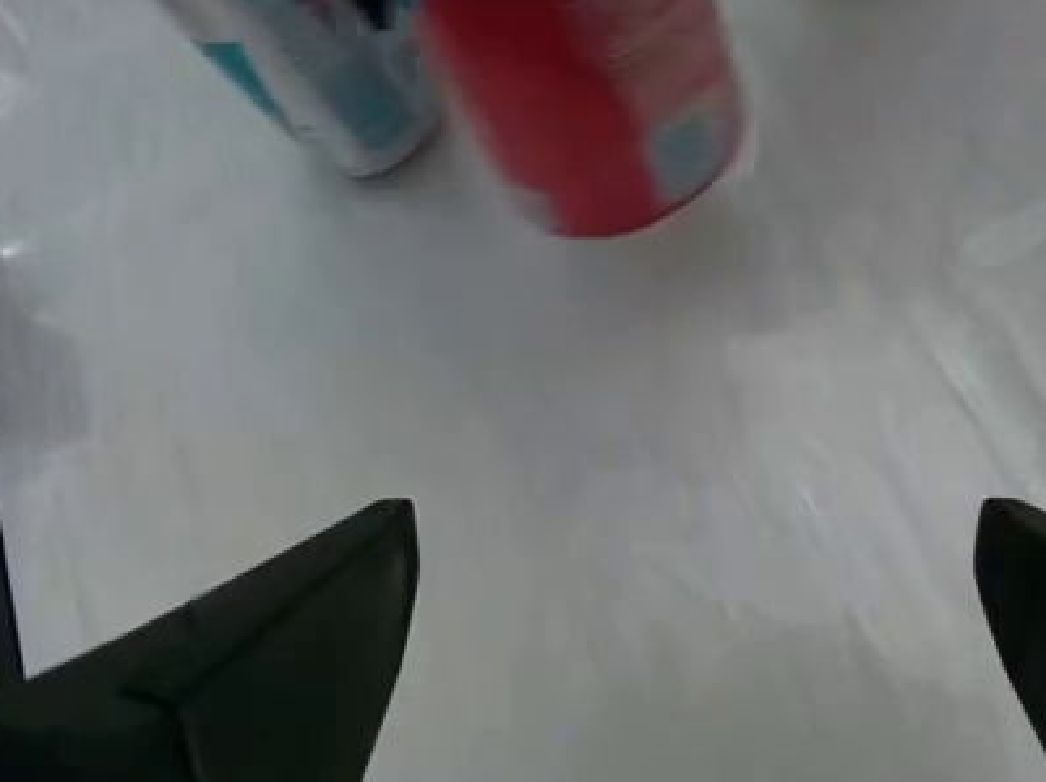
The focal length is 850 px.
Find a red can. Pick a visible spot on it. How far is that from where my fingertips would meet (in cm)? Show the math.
Where the fingertips would meet: pixel (708, 547), depth ≈ 10.9 cm
Red can: pixel (572, 22), depth ≈ 17.5 cm
Forward = object depth − fingertip depth = 17.5 − 10.9 = 6.6 cm
Right of the fingertips ≈ -2.2 cm
Down from the fingertips ≈ -9.8 cm
Total distance = √(forward² + right² + down²) = √(6.6² + (-2.2)² + (-9.8)²) = 12.0 cm
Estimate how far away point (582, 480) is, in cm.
23.9
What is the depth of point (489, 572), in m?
0.236
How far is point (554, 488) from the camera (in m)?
0.240
